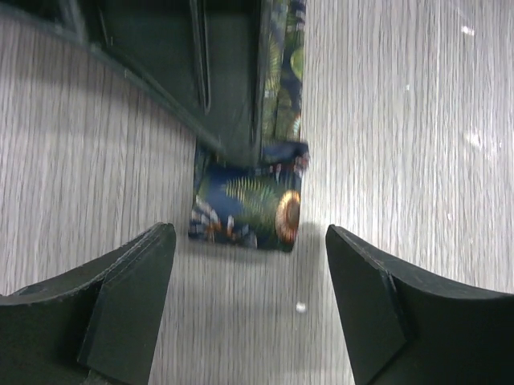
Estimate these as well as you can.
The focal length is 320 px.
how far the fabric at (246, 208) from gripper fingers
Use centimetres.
1.4 centimetres
